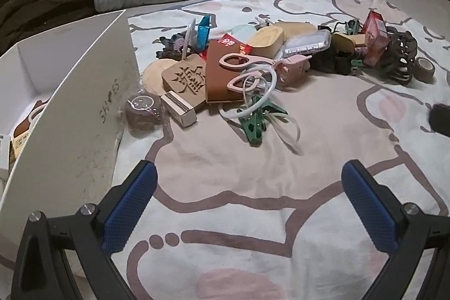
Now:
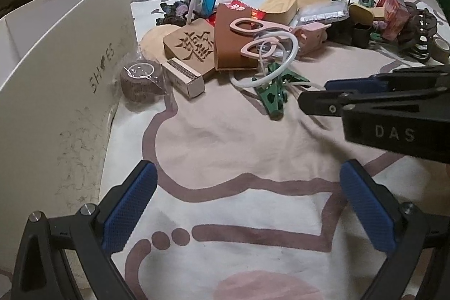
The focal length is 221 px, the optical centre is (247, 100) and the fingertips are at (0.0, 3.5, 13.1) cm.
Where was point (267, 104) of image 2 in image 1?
[248, 133]
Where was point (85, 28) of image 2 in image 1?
[95, 69]
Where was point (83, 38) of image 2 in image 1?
[93, 78]
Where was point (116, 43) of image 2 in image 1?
[121, 78]
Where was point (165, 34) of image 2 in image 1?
[164, 69]
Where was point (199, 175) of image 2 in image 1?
[190, 191]
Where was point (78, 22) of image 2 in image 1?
[89, 65]
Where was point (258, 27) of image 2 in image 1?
[245, 61]
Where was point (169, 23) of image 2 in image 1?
[167, 57]
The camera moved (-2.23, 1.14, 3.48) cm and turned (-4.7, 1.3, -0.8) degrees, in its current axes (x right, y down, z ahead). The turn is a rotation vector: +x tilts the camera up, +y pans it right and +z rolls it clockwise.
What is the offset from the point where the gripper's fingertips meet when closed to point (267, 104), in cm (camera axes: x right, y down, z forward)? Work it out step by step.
In image 1: (248, 133)
Lens distortion: small
Corrected for the turn = (248, 133) rotated by (4.7, -1.3, 0.8) degrees = (243, 115)
Shift in x = 243 - 267 = -24 px
Pixels from centre = 243 - 247 = -4 px
Depth = (focal length * move right - pixels from centre * move ahead) / shift = (221 * (-2.23) - (-4) * 3.48) / (-24) = (-492.83 - (-13.92)) / (-24) = -478.91 / (-24) = 20.0 cm
Right of the camera = (x - centre x) * depth / focal length = (267 - 247) * 20.0 / 221 = 1.8 cm
Down from the camera = (y - centre y) * depth / focal length = (104 - 100) * 20.0 / 221 = 0.4 cm
Offset = (right, down, depth) - fingertips = (1.8, 0.4, 20.0) - (0.0, 3.5, 13.1) = (1.8, -3.1, 6.9) cm
If I closed now, would that point be between the fingertips? no
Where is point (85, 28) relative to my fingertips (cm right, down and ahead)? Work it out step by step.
In image 1: (95, 69)
Lens distortion: too large to triangulate
Estimated depth ≈ 13.3 cm
Right of the camera ≈ -12.8 cm
Down from the camera ≈ -5.7 cm
Offset = (right, down, depth) - fingertips = (-12.8, -5.7, 13.3) - (0.0, 3.5, 13.1) = (-12.8, -9.2, 0.2) cm
If I closed now, would that point be between the fingertips? no
